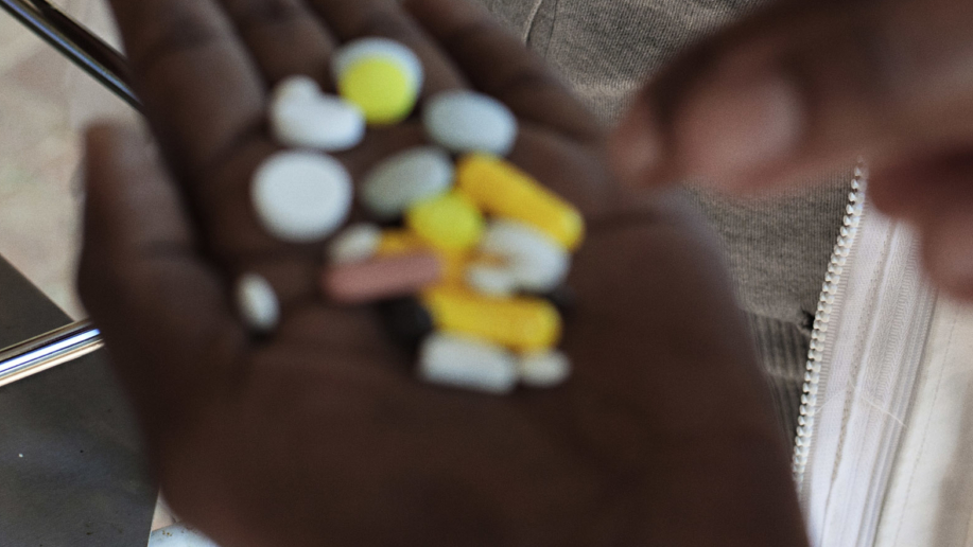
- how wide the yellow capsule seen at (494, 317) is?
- 0.6 centimetres.
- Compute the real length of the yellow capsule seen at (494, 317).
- 2.1 centimetres.
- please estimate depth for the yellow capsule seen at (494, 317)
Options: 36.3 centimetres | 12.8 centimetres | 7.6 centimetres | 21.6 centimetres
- 36.3 centimetres
